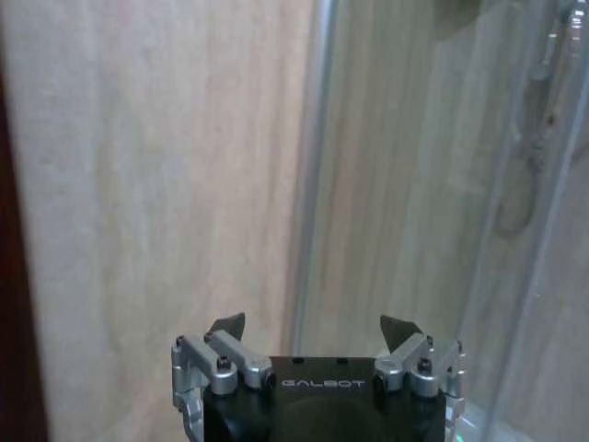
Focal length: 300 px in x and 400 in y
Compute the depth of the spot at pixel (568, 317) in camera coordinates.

40.4 in.

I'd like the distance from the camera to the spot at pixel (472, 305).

20.8 in.

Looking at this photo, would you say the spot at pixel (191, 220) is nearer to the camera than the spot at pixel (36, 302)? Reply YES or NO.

NO.

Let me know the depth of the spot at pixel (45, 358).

15.7 in.

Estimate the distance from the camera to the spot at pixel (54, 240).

14.9 in.

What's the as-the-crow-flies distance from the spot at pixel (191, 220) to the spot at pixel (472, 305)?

19.9 in.

